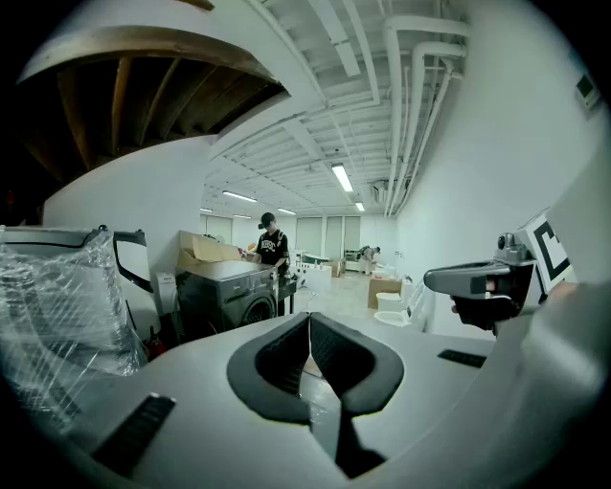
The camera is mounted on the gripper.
**Question:** Determine the distance from the spot at pixel (194, 246) to the washing machine at pixel (230, 295).
**Answer:** Just about 0.73 m.

**Question:** Is the washing machine at pixel (230, 295) nearer the camera than the spot at pixel (194, 246), or is it the reverse?
**Answer:** Should be the washing machine at pixel (230, 295).

**Question:** I need the actual distance from the spot at pixel (350, 166) to the spot at pixel (189, 281), not the on-screen one.
**Answer:** Straight line: 2.98 m.

**Question:** Which sits further from the lens, the spot at pixel (189, 281) or the spot at pixel (414, 303)?
**Answer:** The spot at pixel (414, 303) is the farther one.

